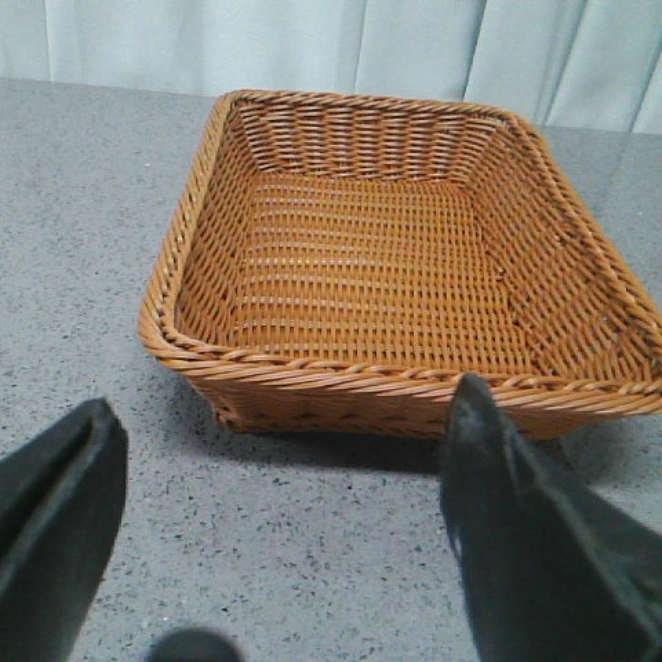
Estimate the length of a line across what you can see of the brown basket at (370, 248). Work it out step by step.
Real span ≈ 24.1 cm
Edge pixels: (158, 257), (632, 275)
Span in pixels = √((632 - 158)² + (275 - 257)²) = 474 px
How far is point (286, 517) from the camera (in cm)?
29.1
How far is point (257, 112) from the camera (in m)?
0.53
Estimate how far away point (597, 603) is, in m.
0.07
